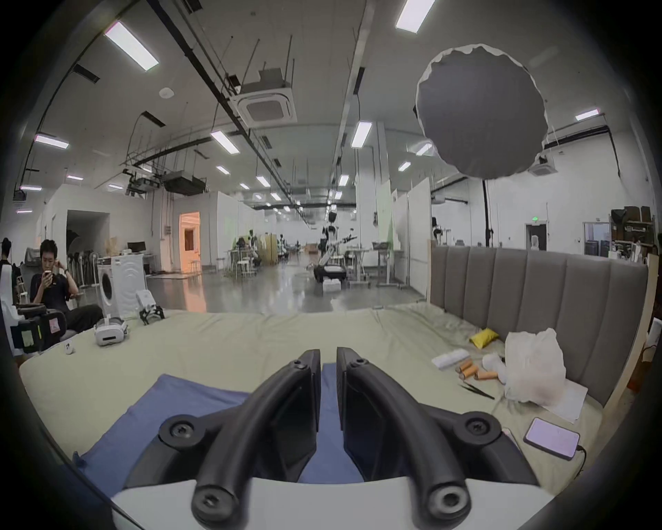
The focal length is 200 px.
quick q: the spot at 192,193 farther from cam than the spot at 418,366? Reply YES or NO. YES
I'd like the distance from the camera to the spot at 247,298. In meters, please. Roughly 3.26 meters from the viewpoint.
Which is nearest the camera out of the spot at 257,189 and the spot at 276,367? Pretty sure it's the spot at 276,367.
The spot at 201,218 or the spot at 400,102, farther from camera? The more distant is the spot at 201,218.
